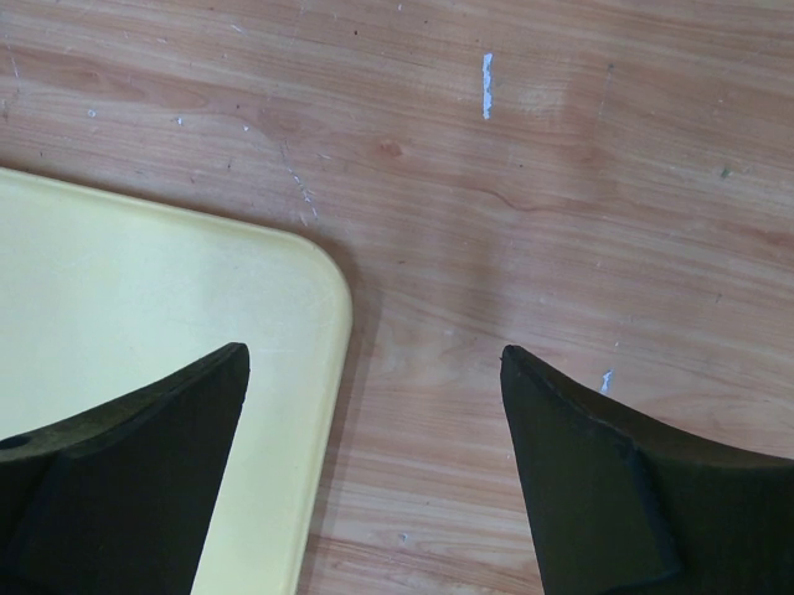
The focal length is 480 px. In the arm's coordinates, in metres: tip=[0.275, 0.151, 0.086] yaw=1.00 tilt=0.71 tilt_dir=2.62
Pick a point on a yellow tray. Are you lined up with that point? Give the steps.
Yellow tray: at (122, 290)
Going straight down, the gripper lands at: (385, 312)
Gap right in the picture ≈ -0.122 m
Gap up in the picture ≈ 0.010 m
Picture right, in the arm's axes = (cos(yaw), sin(yaw)) = (cos(1.00), sin(1.00)) = (0.540, 0.841)
Picture up, in the arm's axes = (-sin(yaw), cos(yaw)) = (-0.841, 0.540)
Move = gap right × picture right + gap up × picture up = -0.122 × (0.540, 0.841) + 0.010 × (-0.841, 0.540) = (-0.074, -0.097) m
Goal = tip + move = (0.275, 0.151) + (-0.074, -0.097) = (0.201, 0.054) m
Distance to move = √((-0.074)² + (-0.097)²) = 0.122 m
Lined up (within 0.02 m)? 0.122 ≥ 0.02, so no
